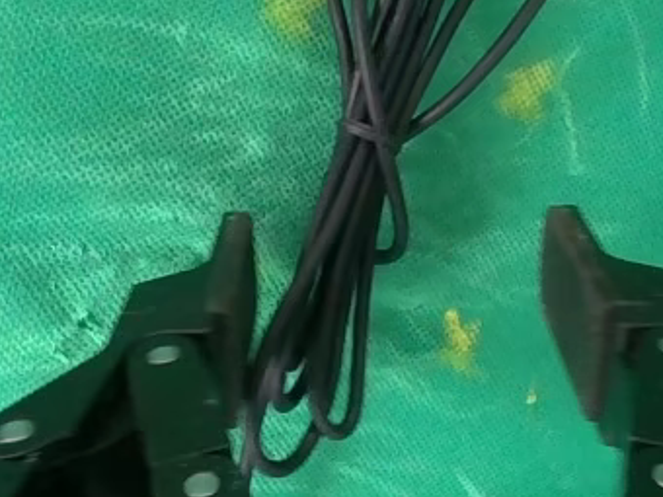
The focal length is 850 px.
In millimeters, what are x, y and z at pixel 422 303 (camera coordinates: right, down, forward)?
(20, 12, 189)

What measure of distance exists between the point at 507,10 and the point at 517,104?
0.020 meters

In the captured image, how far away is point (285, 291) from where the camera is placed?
0.543 feet

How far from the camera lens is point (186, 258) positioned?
0.556 ft

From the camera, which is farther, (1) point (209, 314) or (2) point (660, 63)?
(2) point (660, 63)

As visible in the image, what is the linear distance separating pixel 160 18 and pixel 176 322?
65 millimetres

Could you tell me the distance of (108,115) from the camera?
0.519 feet

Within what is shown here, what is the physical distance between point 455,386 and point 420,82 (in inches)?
2.87

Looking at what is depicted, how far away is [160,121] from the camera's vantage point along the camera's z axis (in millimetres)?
161

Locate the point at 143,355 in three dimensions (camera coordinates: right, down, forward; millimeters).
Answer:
(-25, 14, 114)

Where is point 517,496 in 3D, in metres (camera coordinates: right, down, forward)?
(0.046, 0.061, 0.210)

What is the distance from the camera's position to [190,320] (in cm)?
12.1

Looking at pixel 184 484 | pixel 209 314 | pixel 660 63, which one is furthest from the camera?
pixel 660 63

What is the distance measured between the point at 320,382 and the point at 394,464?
37 mm

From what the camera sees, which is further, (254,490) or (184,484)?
(254,490)

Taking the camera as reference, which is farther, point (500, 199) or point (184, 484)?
point (500, 199)

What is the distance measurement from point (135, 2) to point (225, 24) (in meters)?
0.017

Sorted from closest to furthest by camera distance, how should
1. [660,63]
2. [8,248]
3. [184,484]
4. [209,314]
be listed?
1. [184,484]
2. [209,314]
3. [8,248]
4. [660,63]

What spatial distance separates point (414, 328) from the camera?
0.622 feet

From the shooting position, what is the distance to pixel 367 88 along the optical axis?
15.6 cm

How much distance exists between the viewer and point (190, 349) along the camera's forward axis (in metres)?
0.114

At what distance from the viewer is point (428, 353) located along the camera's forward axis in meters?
0.192

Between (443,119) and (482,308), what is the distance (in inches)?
1.76
